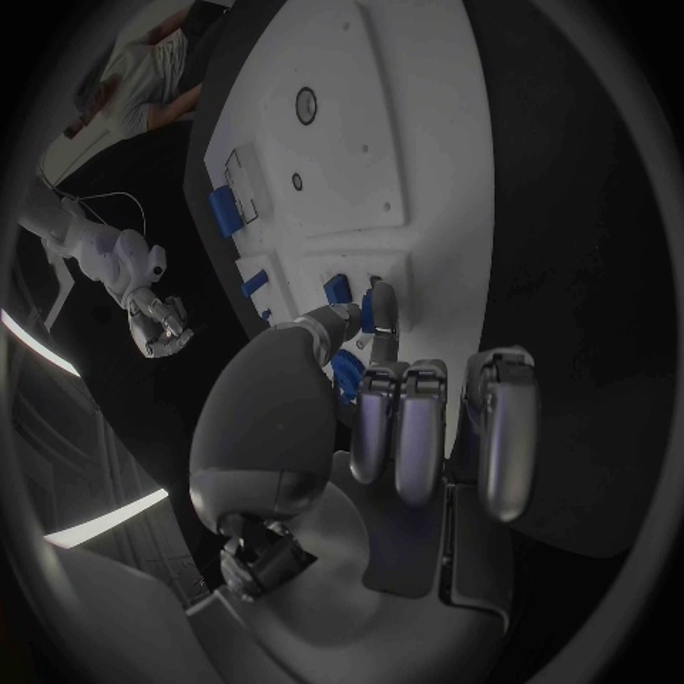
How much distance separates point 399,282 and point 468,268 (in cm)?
4.6

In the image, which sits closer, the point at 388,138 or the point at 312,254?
the point at 388,138

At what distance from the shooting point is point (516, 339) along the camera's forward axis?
3.89 inches

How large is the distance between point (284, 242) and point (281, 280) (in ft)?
0.164

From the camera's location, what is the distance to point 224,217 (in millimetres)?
226

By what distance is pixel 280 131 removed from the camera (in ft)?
0.387

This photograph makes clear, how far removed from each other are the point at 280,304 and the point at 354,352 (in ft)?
0.429

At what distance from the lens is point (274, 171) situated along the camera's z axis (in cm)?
15.7

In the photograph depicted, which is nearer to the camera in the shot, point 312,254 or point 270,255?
point 312,254

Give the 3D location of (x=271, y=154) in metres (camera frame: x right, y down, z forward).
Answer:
(-0.071, -0.146, 0.146)

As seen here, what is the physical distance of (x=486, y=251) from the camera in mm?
85

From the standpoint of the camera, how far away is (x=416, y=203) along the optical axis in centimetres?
9.8

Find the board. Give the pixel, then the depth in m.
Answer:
(385, 130), 0.078 m

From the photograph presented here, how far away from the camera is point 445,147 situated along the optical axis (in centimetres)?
7.1

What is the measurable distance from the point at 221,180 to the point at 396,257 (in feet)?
0.980

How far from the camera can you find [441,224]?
3.76 inches

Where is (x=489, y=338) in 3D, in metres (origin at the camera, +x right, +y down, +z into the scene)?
(0.099, -0.003, 0.113)

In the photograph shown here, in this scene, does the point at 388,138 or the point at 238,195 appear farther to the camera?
the point at 238,195
